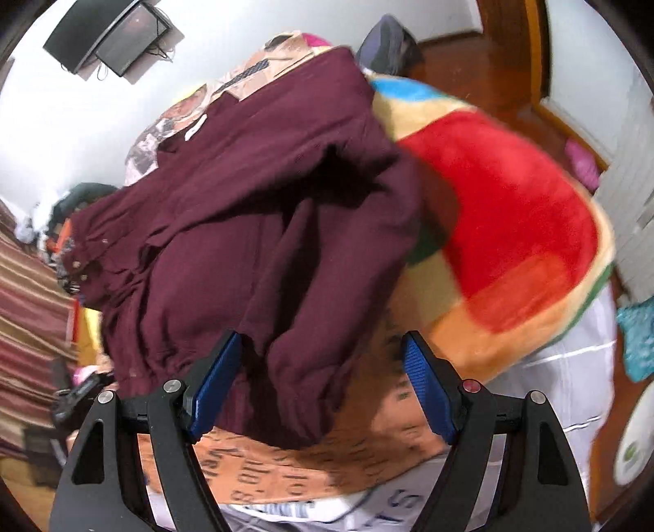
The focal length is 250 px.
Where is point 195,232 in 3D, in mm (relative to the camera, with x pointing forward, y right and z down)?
(169, -92, -28)

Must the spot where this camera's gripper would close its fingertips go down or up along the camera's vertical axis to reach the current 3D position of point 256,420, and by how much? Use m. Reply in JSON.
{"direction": "down", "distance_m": 0.038}

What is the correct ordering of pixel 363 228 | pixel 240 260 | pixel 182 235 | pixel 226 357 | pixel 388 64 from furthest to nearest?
1. pixel 388 64
2. pixel 182 235
3. pixel 240 260
4. pixel 363 228
5. pixel 226 357

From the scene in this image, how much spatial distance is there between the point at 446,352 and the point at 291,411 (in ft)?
0.254

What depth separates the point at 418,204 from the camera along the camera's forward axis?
0.358 ft

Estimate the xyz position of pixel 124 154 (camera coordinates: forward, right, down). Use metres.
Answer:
(1.156, -1.295, -0.771)

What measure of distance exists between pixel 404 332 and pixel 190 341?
131 millimetres

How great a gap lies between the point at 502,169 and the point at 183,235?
0.231 metres

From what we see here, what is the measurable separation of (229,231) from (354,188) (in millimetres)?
82

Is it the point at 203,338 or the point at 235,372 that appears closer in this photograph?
the point at 235,372

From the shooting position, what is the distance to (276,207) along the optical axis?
0.489ft

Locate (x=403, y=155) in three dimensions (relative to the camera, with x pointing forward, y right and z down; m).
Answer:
(0.116, 0.043, -0.060)

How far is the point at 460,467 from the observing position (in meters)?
0.040

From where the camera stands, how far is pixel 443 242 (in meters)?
0.119

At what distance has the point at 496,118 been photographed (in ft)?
2.370

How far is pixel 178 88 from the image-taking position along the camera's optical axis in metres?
1.000

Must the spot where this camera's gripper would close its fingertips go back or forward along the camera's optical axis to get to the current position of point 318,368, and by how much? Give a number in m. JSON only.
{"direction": "back", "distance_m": 0.029}

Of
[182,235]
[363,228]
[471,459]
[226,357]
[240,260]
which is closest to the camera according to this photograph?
[471,459]

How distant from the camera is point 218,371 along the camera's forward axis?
3.25 inches

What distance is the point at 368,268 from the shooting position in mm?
106

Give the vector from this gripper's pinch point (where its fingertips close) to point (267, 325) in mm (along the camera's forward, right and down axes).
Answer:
(-14, -26, -11)

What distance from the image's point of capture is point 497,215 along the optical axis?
110mm

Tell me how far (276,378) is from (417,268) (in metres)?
0.086

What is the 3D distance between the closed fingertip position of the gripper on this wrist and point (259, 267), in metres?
0.053

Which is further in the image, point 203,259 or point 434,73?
point 434,73
